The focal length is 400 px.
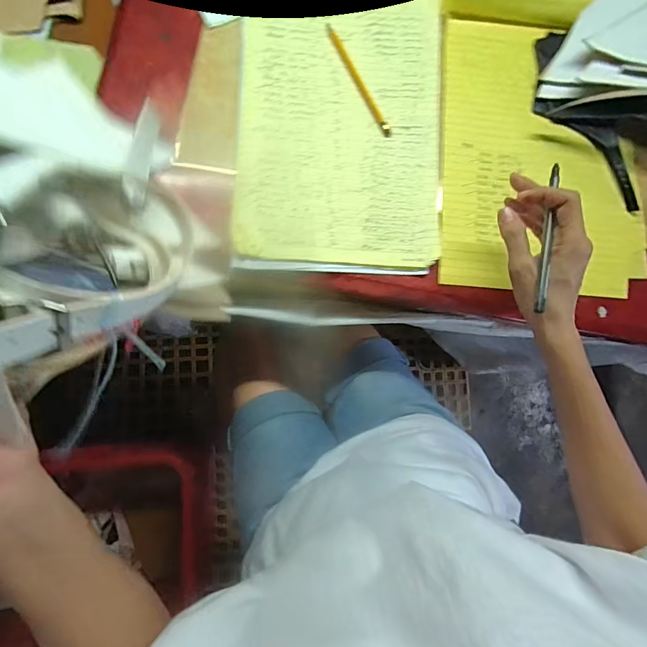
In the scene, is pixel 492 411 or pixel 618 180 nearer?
pixel 618 180

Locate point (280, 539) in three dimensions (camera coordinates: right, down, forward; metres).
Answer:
(-0.046, 0.231, 0.426)

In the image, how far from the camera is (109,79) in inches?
17.46

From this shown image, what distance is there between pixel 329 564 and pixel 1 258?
12.09 inches

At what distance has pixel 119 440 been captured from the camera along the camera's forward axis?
0.995 metres

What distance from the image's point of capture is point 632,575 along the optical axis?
0.706 feet

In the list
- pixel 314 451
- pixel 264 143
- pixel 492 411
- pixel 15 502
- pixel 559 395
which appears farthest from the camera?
pixel 492 411

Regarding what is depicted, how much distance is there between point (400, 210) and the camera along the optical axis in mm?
441

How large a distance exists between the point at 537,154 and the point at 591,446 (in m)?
0.328

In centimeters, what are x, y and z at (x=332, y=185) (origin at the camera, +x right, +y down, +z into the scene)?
(1.0, -15.2, 44.1)

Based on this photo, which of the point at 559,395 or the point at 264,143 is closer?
the point at 559,395

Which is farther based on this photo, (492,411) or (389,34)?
(492,411)

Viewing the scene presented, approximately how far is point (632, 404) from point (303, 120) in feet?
4.675

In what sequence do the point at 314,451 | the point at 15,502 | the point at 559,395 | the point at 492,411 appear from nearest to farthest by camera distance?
the point at 15,502
the point at 559,395
the point at 314,451
the point at 492,411

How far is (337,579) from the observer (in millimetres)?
306

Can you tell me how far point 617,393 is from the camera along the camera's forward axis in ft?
4.348

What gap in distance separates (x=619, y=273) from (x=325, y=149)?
0.357 metres

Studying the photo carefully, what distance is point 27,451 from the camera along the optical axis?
0.681 ft

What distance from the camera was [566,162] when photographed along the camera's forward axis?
1.528ft

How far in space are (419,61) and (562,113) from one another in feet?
0.596

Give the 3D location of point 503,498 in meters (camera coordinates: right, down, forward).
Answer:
(0.206, 0.200, 0.458)

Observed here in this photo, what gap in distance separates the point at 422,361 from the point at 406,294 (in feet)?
2.395

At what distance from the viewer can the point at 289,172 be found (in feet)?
1.445
